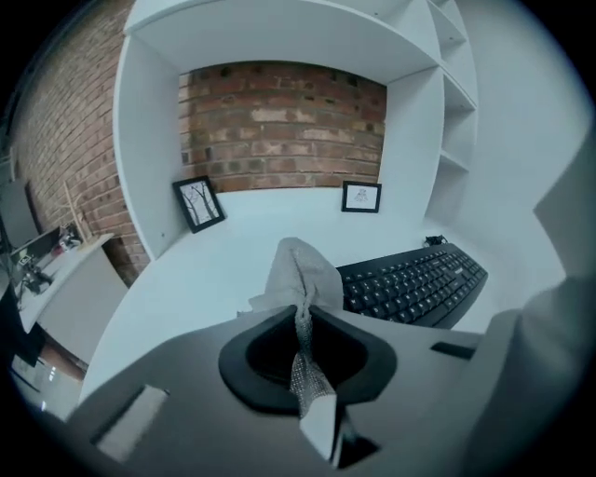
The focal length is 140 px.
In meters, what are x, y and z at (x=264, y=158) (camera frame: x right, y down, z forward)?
(-0.126, -0.281, 0.456)

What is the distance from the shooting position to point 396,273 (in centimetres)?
19.8

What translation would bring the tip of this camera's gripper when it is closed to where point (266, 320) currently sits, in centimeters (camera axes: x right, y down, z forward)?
(-2.9, -0.1, -3.0)

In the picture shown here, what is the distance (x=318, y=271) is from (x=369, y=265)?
127 millimetres

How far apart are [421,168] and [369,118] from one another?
316mm

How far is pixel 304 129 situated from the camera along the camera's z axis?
430 mm

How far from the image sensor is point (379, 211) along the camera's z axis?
51.0cm

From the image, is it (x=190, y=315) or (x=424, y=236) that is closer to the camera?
(x=190, y=315)

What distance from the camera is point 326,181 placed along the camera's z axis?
54.1cm

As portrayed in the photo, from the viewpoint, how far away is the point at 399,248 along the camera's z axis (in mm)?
298

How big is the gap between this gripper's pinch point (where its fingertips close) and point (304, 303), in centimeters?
0.7

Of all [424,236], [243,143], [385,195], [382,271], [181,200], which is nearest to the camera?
[382,271]

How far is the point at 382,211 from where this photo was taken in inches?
19.65

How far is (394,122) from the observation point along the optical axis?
0.348 metres

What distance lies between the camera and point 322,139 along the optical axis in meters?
0.458

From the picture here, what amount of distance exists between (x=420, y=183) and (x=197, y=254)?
1.997 feet

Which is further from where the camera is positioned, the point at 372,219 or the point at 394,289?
the point at 372,219

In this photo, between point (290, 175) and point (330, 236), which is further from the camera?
point (290, 175)

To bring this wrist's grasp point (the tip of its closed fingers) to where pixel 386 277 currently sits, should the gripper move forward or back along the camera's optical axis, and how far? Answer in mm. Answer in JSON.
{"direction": "forward", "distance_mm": 83}

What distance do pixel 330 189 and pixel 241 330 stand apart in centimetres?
50.0

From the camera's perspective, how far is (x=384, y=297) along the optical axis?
0.163m

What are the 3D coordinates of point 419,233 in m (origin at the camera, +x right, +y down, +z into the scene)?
(0.378, -0.013, 0.369)

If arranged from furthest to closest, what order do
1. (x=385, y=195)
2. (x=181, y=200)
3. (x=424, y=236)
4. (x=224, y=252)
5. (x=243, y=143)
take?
1. (x=385, y=195)
2. (x=243, y=143)
3. (x=424, y=236)
4. (x=181, y=200)
5. (x=224, y=252)

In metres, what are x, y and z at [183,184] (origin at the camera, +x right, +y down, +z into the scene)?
(-0.331, -0.150, 0.320)

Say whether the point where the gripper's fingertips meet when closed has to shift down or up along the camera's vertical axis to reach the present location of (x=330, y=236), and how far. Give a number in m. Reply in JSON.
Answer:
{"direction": "up", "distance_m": 0.057}

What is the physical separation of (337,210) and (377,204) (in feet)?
0.533

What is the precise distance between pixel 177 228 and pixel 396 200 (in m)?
0.696
